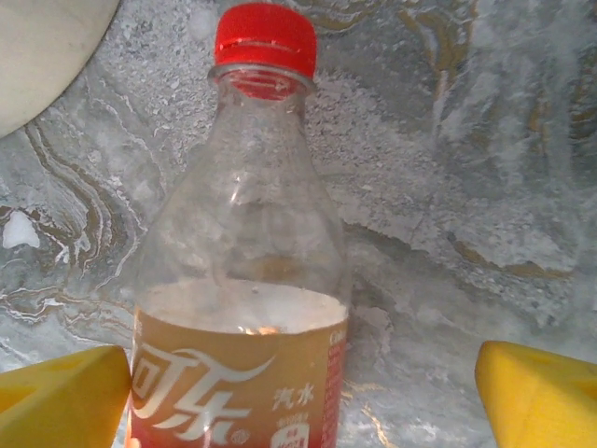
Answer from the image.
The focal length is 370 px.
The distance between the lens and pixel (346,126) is 13.4 cm.
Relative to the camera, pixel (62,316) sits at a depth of 16.4 cm.
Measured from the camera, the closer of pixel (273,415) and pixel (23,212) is pixel (273,415).
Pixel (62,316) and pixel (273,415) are 13.1 cm apart.
